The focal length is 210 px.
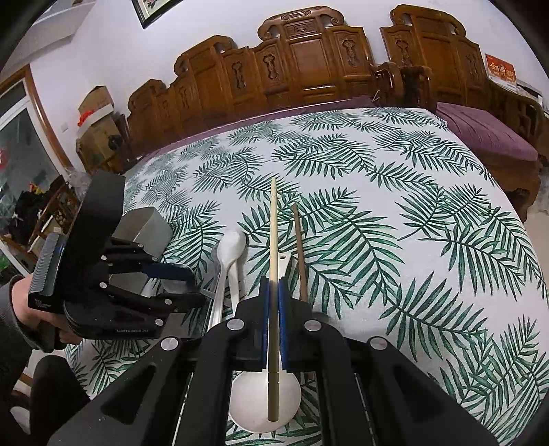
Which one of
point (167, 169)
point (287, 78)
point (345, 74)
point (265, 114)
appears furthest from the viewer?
point (265, 114)

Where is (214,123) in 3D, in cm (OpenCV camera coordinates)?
(-41.5, -76.4, 131.4)

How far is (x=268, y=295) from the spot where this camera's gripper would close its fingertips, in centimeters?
2.6

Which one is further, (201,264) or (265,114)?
(265,114)

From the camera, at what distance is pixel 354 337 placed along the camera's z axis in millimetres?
145

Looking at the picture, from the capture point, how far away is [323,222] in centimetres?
24.4

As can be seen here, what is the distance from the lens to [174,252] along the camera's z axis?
287 mm

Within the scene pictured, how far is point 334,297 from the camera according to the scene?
0.177 metres

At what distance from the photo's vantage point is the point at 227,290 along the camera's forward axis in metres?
0.215

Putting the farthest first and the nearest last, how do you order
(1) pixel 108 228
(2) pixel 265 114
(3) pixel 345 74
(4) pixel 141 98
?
(4) pixel 141 98 → (2) pixel 265 114 → (3) pixel 345 74 → (1) pixel 108 228

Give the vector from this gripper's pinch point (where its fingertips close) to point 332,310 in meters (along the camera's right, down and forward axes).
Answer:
(0.050, 0.031, 0.039)

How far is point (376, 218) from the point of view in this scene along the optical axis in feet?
0.728

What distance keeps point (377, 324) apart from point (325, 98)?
3.987ft

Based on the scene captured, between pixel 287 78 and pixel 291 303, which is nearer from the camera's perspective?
pixel 291 303

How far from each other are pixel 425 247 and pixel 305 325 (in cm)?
17.2

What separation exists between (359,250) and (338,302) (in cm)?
6.1

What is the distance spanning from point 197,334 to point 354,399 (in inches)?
7.25

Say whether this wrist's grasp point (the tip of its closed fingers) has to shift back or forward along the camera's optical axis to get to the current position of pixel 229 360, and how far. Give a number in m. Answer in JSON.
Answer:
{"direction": "back", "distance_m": 0.066}

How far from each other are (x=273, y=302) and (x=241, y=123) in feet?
4.035

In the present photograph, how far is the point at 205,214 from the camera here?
0.331m

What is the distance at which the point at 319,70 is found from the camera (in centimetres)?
92.0

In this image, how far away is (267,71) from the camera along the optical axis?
3.312 feet

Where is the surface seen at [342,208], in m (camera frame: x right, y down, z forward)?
(0.085, -0.029, 0.250)

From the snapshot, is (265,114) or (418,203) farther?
(265,114)

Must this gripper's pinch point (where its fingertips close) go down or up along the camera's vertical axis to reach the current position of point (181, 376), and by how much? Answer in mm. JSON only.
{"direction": "down", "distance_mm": 17}

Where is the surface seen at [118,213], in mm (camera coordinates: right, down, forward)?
(-88, -10, 97)

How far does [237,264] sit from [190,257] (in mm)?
79
